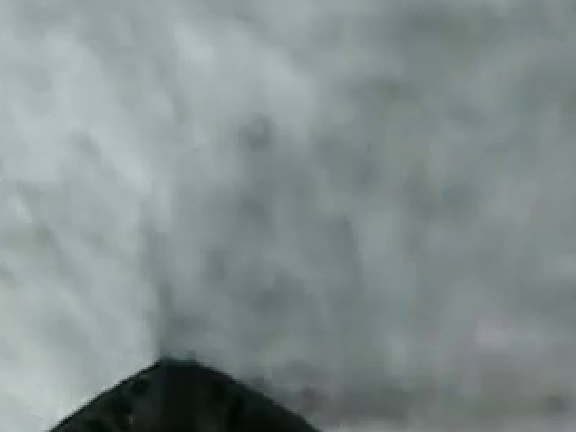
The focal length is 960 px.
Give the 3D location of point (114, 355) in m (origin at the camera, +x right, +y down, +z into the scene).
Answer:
(-0.024, 0.019, 0.133)

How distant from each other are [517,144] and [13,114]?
0.051 meters

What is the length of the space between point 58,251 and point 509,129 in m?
0.057

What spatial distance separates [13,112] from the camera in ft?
0.330

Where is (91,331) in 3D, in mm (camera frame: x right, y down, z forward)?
(-27, 16, 129)

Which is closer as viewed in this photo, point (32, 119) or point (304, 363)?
point (32, 119)

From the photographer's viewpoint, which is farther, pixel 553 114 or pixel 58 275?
pixel 58 275

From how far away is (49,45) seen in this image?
93 mm

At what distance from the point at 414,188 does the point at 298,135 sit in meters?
0.013

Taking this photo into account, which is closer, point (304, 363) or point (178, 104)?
point (178, 104)

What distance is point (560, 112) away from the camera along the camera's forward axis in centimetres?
8.9

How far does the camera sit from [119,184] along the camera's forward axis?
0.348 ft

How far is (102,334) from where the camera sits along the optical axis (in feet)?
0.423

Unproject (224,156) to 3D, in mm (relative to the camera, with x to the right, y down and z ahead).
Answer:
(-7, -6, 100)

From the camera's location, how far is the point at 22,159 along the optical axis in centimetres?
10.5

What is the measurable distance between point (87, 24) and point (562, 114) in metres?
0.045

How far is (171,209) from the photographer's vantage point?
10.8cm

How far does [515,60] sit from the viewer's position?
0.282 ft

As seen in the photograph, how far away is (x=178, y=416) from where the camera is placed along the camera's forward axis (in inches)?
4.76

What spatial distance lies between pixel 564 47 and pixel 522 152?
1.3 cm
